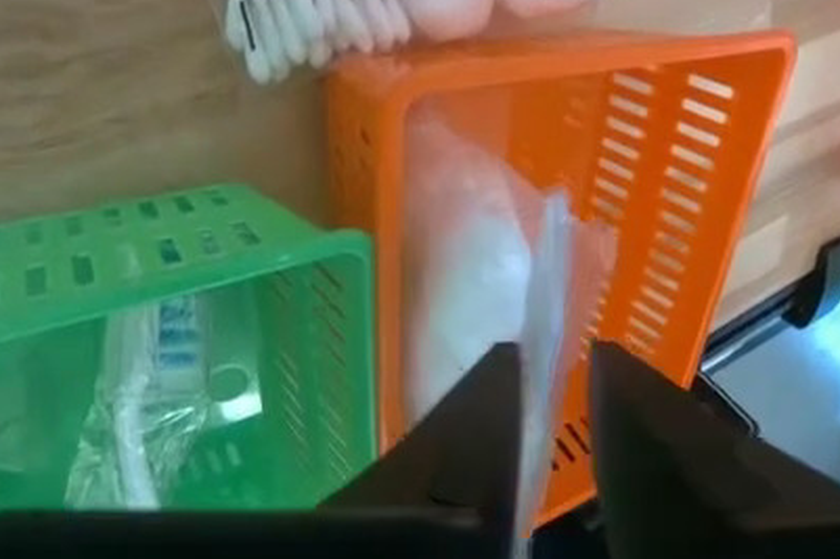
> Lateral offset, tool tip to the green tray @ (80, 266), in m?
0.083 metres left
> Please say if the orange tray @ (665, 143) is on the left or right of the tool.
Right
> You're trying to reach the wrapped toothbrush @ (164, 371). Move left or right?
Left
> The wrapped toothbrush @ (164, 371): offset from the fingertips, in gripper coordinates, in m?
0.089 metres left, 0.025 metres down and 0.042 metres forward
